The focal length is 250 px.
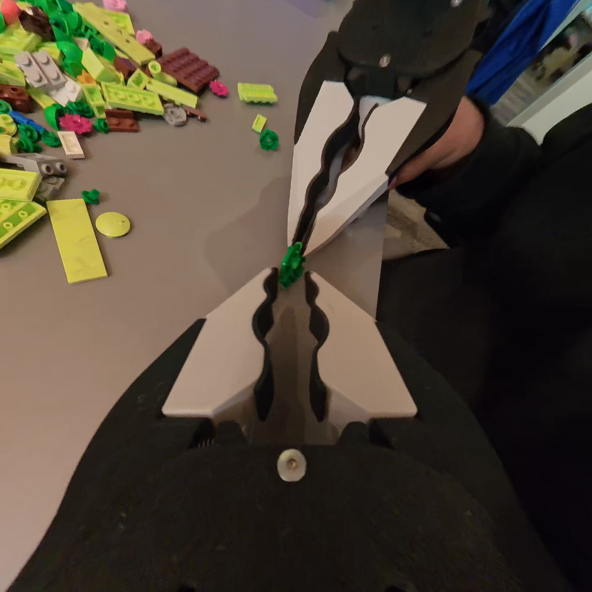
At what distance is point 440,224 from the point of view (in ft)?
1.308

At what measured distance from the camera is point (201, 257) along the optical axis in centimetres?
15.7

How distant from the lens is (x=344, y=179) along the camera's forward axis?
14.0cm

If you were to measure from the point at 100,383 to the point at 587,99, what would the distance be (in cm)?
336.0

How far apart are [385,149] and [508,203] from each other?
0.199 m

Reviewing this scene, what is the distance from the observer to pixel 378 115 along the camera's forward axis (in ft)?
0.451

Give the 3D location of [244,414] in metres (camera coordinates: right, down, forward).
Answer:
(-0.014, 0.033, 0.068)

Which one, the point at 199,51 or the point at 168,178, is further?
the point at 199,51

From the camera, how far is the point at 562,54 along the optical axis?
3.283 meters

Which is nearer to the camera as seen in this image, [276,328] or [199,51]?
[276,328]

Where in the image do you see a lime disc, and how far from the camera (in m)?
[113, 224], 0.139 m

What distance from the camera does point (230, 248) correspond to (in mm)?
167

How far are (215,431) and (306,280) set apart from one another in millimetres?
89

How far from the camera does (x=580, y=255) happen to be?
0.164m

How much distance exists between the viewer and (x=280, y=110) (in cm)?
23.5

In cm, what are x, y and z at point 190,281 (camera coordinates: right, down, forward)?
(-6.3, -0.9, 14.9)

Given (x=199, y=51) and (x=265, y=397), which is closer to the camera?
(x=265, y=397)

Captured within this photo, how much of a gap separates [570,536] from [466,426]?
11.5cm
